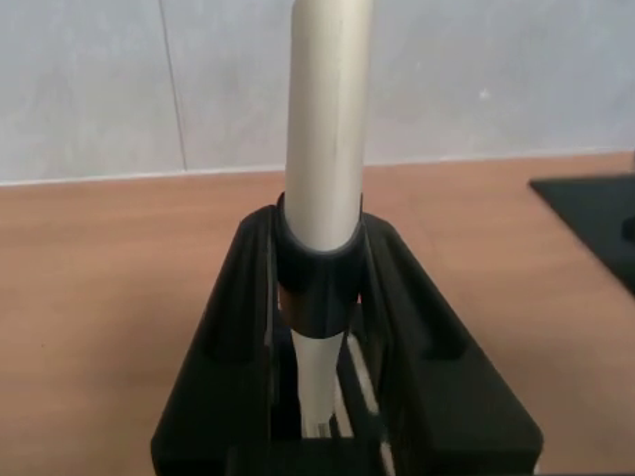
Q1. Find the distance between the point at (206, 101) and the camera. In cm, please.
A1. 61.8

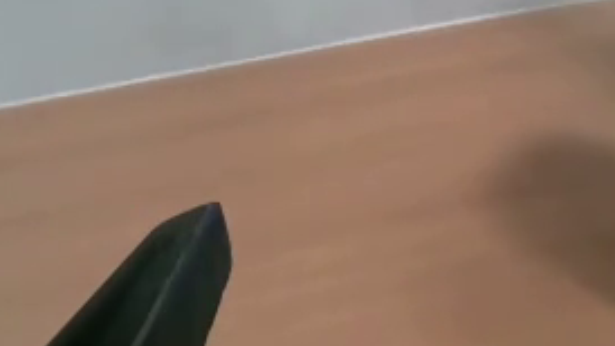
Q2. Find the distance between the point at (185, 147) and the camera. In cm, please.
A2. 77.9

